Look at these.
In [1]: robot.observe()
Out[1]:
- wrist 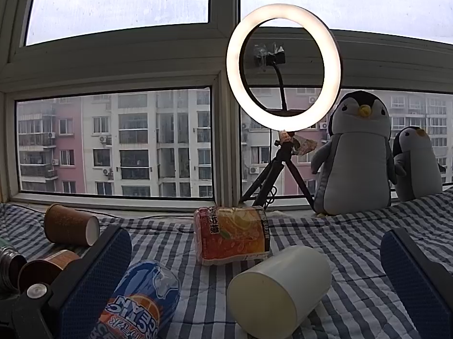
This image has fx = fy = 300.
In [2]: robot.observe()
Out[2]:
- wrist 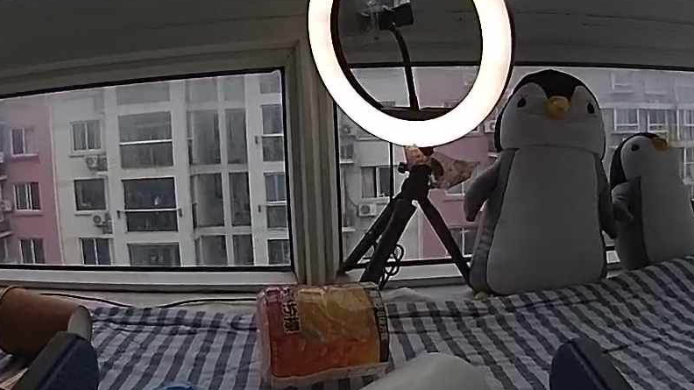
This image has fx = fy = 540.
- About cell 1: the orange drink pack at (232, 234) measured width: 105 mm.
